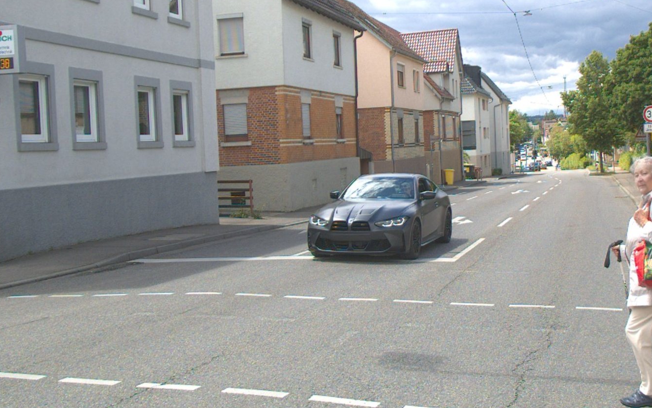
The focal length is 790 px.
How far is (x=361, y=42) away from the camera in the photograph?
140 ft

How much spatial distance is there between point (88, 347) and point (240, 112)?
22.2 metres

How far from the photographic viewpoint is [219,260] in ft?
47.9

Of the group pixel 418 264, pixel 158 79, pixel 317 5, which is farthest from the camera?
pixel 317 5

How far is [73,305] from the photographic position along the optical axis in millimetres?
10111

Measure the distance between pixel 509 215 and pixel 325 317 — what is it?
1558 cm

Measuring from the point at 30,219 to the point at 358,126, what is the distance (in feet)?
94.5

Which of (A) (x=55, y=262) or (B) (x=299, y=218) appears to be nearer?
(A) (x=55, y=262)

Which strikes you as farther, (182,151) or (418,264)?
(182,151)

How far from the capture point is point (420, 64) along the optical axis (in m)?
49.7

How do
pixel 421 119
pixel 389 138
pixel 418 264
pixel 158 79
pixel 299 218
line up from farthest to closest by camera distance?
pixel 421 119
pixel 389 138
pixel 299 218
pixel 158 79
pixel 418 264

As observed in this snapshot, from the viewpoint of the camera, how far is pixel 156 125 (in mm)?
20348

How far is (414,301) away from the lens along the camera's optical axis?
9249 millimetres

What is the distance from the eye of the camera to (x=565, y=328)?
7.47m

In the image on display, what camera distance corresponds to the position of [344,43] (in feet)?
114

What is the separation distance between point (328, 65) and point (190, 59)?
464 inches

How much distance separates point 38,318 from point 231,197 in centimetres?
1714

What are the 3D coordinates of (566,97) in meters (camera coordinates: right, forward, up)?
(23.28, 74.76, 9.79)

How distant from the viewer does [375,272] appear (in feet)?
38.9

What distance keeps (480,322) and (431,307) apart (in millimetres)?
1021

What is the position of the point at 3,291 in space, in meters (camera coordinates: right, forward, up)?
(-4.82, 12.35, -1.24)

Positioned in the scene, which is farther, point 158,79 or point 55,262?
point 158,79

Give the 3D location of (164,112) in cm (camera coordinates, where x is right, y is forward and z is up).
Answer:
(-410, 2045, 222)
